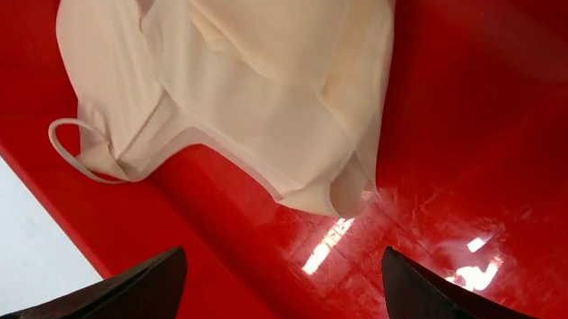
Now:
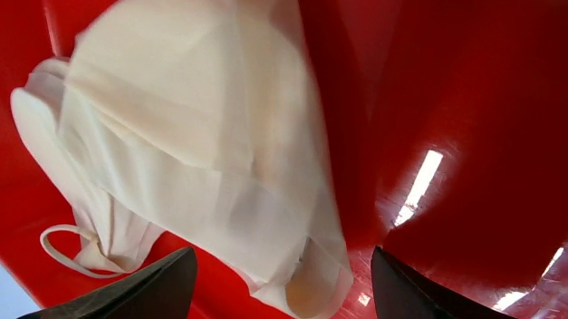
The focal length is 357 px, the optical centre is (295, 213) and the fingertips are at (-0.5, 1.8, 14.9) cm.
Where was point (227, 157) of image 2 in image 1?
[302, 78]
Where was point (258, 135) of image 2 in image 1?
[335, 65]
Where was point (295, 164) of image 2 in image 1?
[360, 94]
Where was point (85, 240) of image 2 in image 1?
[97, 140]
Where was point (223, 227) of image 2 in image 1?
[274, 138]
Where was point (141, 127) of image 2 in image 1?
[237, 35]
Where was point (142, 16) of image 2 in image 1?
out of view
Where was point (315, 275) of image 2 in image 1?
[350, 182]
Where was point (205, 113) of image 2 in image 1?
[296, 38]
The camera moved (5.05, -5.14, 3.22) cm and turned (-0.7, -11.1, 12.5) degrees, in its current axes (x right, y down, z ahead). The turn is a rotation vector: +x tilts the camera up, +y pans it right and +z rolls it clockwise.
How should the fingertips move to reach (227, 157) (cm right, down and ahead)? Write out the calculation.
In image 1: (302, 78)
Lens distortion: small
Corrected for the turn = (302, 78) rotated by (0.7, 11.1, -12.5) degrees = (341, 65)
Disparity in x = 341 - 227 = 114 px
Pixels from centre = 341 - 295 = 46 px
Depth = (focal length * move right - pixels from centre * move ahead) / disparity = (357 * 5.05 - 46 * 3.22) / 114 = (1802.85 - 148.12) / 114 = 1654.73 / 114 = 14.5 cm
Right of the camera = (x - centre x) * depth / focal length = (227 - 295) * 14.5 / 357 = -2.8 cm
Down from the camera = (y - centre y) * depth / focal length = (157 - 213) * 14.5 / 357 = -2.3 cm
Offset = (right, down, depth) - fingertips = (-2.8, -2.3, 14.5) - (-0.5, 1.8, 14.9) = (-2.3, -4.1, -0.4) cm
Would closing now pinch that exact spot? no
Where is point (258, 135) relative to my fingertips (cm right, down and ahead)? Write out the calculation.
In image 1: (335, 65)
Lens distortion: small
Corrected for the turn = (335, 65) rotated by (0.7, 11.1, -12.5) degrees = (372, 42)
Disparity in x = 372 - 258 = 114 px
Pixels from centre = 372 - 295 = 77 px
Depth = (focal length * move right - pixels from centre * move ahead) / disparity = (357 * 5.05 - 77 * 3.22) / 114 = (1802.85 - 247.94) / 114 = 1554.91 / 114 = 13.6 cm
Right of the camera = (x - centre x) * depth / focal length = (258 - 295) * 13.6 / 357 = -1.4 cm
Down from the camera = (y - centre y) * depth / focal length = (135 - 213) * 13.6 / 357 = -3.0 cm
Offset = (right, down, depth) - fingertips = (-1.4, -3.0, 13.6) - (-0.5, 1.8, 14.9) = (-0.9, -4.8, -1.3) cm
Would closing now pinch that exact spot? no
